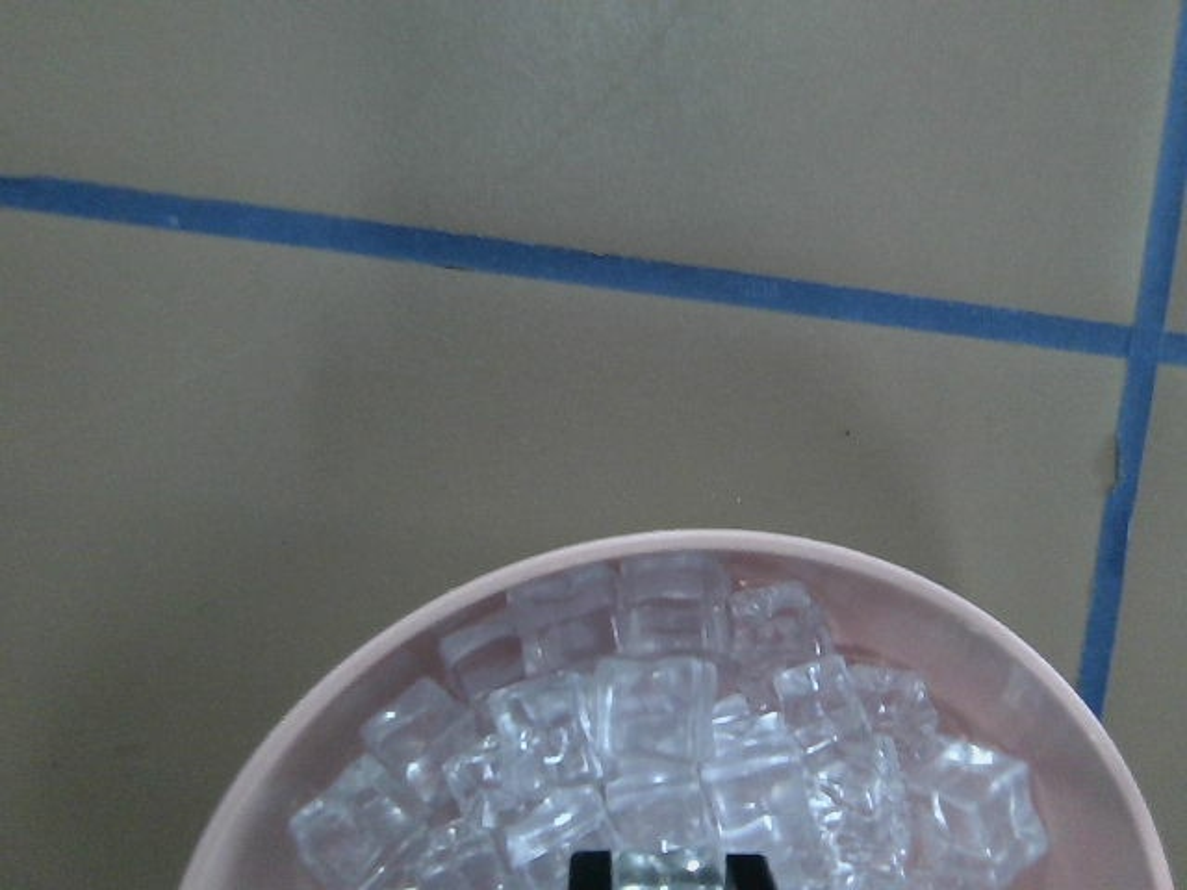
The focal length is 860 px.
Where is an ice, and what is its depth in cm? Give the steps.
Pixel: (653, 703)
Endpoints: (594, 710), (711, 710)
Apparent size = 711 - 594 = 117 px
Physical size ≈ 2.7 cm
Depth = focal length × physical size / apparent size = 860 × 2.7 / 117 = 19.8 cm
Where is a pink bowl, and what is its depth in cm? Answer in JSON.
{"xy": [991, 681], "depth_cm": 18.2}
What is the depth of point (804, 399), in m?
0.26
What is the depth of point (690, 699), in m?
0.19
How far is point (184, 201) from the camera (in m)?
0.24
